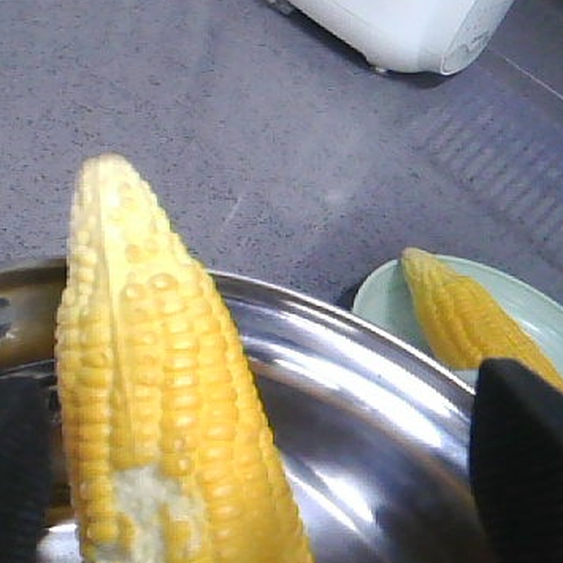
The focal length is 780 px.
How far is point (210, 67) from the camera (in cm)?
59.3
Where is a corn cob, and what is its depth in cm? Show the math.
Pixel: (194, 546)
Edge pixels: (64, 440), (253, 385)
Span in the image = sqrt((253 - 64)**2 + (440 - 385)**2) = 197 px
Physical span ~ 4.1 cm
Depth = focal length * physical span / span in the image = 780 * 4.1 / 197 = 16.2 cm
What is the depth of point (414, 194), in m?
0.57
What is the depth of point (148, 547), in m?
0.16
